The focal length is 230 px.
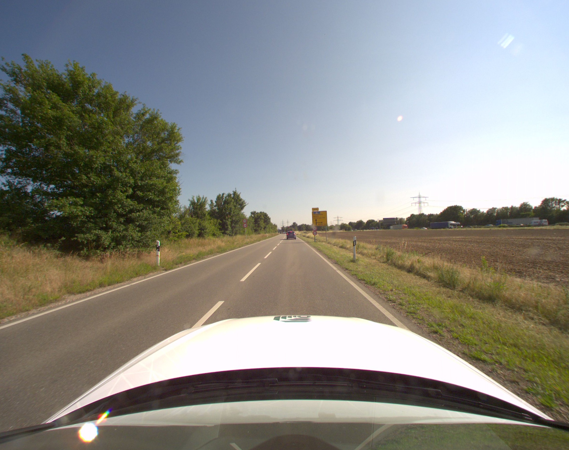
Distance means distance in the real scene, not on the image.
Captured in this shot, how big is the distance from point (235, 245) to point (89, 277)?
60.2 ft

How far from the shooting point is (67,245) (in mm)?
10730

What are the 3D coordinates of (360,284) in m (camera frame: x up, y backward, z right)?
(-1.61, -6.18, 2.11)

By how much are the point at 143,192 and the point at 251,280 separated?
838 cm

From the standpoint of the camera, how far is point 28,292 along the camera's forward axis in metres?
5.62

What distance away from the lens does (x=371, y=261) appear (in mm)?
10547

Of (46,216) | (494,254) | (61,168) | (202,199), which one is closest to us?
(61,168)

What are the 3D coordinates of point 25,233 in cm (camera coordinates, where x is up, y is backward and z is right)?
(-32, -878, -978)

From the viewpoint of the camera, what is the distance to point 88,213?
9.56 meters

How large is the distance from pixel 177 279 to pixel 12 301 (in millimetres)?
3473

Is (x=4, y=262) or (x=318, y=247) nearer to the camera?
(x=4, y=262)

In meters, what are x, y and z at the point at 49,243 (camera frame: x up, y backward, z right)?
(-0.84, -10.46, -10.62)

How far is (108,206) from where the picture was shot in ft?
33.4

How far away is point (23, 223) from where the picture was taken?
956 cm

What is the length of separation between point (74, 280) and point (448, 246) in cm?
2246

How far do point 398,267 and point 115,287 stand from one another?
9599 mm

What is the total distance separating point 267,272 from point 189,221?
15479 millimetres

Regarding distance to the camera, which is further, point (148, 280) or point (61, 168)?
point (61, 168)

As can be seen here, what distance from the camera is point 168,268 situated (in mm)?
10254

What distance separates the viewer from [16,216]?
946cm

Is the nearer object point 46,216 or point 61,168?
point 61,168

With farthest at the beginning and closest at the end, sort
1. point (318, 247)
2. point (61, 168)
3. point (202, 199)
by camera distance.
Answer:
point (202, 199)
point (318, 247)
point (61, 168)

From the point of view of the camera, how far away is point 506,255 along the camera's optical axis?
12377 millimetres
